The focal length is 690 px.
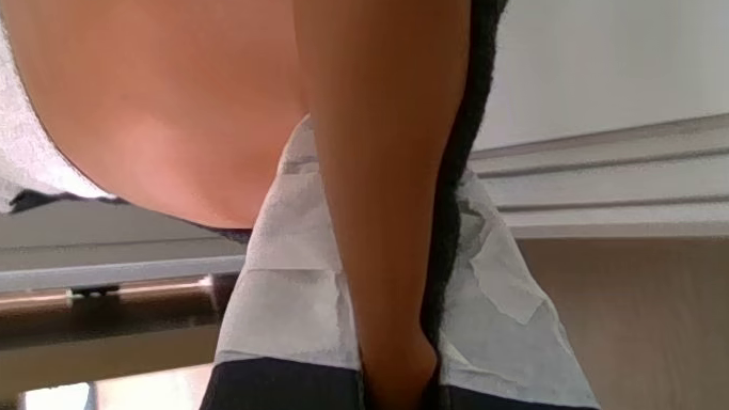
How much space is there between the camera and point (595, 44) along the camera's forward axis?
2.183 ft

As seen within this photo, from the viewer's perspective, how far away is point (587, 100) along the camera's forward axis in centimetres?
68.0

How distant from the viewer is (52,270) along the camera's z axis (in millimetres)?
579

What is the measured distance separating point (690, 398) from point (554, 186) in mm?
237

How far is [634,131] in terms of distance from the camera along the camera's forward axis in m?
0.645

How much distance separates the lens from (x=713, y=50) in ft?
1.915

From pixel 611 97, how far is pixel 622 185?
8.2cm

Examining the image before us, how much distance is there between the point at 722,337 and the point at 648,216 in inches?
5.25

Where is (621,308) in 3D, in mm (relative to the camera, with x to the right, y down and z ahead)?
(262, 105, 737)

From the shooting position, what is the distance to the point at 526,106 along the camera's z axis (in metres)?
0.734

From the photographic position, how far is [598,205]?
26.89 inches

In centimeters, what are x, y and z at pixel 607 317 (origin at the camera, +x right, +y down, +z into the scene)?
(25.3, 11.7, 75.0)

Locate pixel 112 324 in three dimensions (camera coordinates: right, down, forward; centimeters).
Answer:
(-28.6, 13.4, 76.3)

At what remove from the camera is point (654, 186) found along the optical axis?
2.089ft

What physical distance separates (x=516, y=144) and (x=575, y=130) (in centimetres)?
7.5

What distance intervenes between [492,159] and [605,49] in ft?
0.573

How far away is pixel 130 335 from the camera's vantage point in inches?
29.25

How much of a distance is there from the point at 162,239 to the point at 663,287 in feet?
1.601
